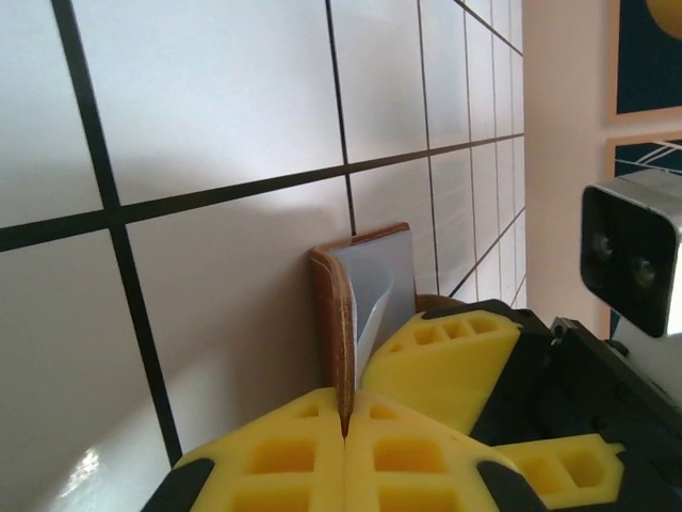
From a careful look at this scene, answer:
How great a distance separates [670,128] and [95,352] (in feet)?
2.30

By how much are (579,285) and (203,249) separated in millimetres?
671

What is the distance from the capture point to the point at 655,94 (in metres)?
0.55

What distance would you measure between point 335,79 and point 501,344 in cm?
11.9

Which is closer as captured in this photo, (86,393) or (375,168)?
(86,393)

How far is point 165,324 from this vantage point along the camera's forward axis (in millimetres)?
100

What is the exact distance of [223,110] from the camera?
0.11 m

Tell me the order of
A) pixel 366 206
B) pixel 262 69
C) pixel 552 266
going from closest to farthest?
1. pixel 262 69
2. pixel 366 206
3. pixel 552 266

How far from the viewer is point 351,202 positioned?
0.572ft

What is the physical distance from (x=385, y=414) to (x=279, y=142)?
9.1 centimetres

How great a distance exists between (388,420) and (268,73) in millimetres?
106

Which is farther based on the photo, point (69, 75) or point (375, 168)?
point (375, 168)

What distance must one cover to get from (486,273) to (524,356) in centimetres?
24.3

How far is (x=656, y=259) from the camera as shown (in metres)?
0.12

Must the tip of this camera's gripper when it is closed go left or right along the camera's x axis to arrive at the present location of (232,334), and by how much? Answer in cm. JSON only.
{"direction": "left", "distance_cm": 3.1}

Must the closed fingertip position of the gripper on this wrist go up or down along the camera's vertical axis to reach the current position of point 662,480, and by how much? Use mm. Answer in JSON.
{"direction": "down", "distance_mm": 22}

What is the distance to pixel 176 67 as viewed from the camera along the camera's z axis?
0.10 metres

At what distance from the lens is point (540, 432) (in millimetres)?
168

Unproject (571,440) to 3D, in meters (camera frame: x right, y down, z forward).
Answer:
(0.067, 0.052, 0.120)

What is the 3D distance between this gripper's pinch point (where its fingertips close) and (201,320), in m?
0.04

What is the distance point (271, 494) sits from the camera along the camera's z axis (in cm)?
5.8

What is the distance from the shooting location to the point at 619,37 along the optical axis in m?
0.55

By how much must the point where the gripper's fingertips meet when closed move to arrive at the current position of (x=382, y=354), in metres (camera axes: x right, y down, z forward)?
(0.014, 0.001, 0.062)

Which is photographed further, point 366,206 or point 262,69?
point 366,206

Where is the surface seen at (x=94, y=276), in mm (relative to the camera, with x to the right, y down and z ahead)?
(-50, 4, 85)

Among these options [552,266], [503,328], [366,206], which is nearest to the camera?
[503,328]

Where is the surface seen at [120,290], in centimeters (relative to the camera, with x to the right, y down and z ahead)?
(-4.7, 0.7, 9.0)
